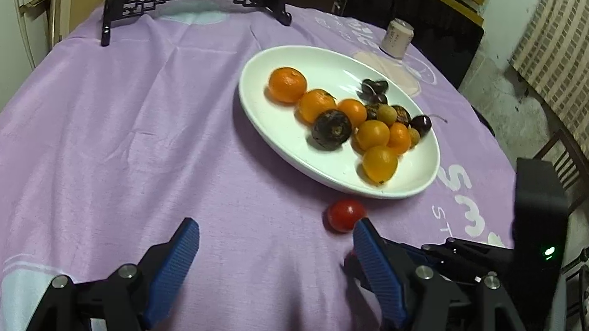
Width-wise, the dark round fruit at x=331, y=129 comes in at four centimetres.
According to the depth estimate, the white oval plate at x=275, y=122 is twenty-seven centimetres from the camera.
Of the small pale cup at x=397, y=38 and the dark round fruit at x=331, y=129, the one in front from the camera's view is the dark round fruit.
